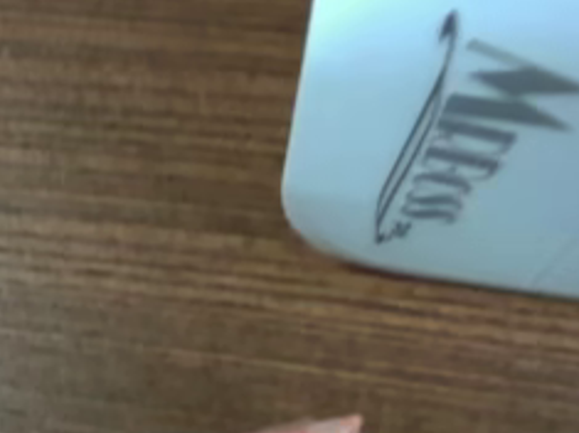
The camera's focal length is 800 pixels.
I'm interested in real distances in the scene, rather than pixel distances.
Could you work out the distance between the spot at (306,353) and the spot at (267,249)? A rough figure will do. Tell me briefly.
Estimated: 16 millimeters.
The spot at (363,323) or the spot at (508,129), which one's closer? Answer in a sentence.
That would be the spot at (508,129).
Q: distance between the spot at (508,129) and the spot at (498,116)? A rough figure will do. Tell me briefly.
Around 2 millimeters, point to point.
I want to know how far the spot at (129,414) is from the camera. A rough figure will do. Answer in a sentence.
I'd estimate 111 millimeters.
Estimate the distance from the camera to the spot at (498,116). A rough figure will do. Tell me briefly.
Roughly 82 millimeters from the viewpoint.
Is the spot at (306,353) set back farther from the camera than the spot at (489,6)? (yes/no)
yes
